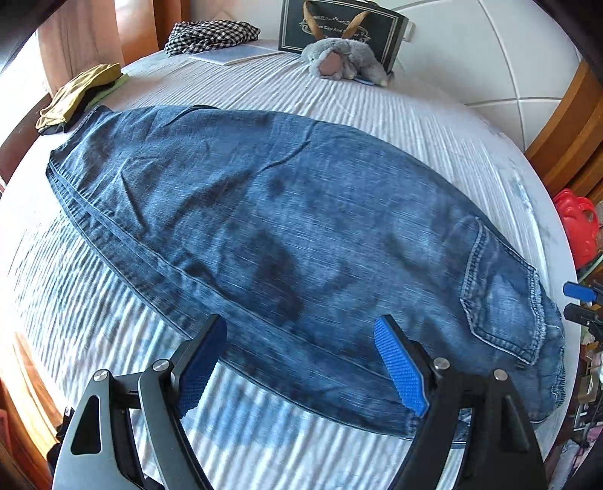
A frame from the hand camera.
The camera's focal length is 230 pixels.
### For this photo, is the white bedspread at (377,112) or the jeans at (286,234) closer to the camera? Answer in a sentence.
The jeans is the nearer one.

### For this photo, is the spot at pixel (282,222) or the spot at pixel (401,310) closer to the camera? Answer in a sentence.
The spot at pixel (401,310) is the nearer one.

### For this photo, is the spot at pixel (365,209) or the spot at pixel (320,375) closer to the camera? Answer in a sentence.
The spot at pixel (320,375) is the nearer one.

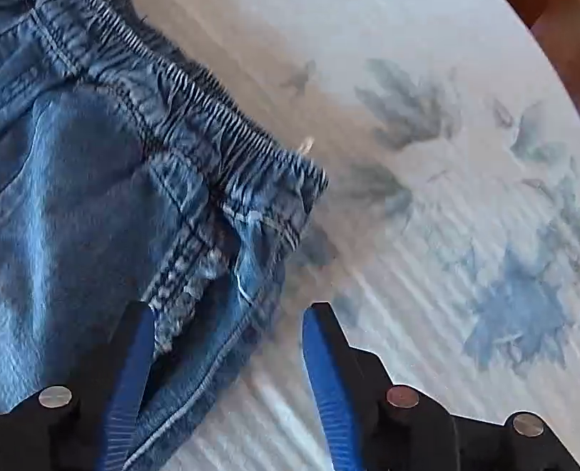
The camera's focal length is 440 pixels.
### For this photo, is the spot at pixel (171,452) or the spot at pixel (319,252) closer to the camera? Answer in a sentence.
The spot at pixel (171,452) is the nearer one.

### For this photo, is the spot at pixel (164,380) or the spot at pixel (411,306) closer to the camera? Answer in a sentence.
The spot at pixel (164,380) is the nearer one.

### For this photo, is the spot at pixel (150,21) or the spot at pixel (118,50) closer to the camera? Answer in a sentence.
The spot at pixel (118,50) is the nearer one.

